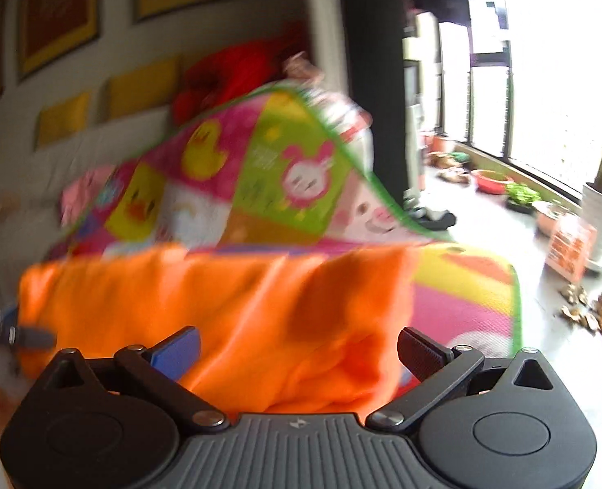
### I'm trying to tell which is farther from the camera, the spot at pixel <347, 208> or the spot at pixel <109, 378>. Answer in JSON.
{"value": "spot at pixel <347, 208>"}

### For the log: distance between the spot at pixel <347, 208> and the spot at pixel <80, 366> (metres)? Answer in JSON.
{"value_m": 0.426}

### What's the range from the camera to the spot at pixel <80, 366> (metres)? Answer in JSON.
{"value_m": 0.066}

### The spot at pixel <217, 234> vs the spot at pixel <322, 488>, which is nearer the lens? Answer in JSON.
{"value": "spot at pixel <322, 488>"}

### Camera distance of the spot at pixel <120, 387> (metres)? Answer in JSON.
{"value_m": 0.072}

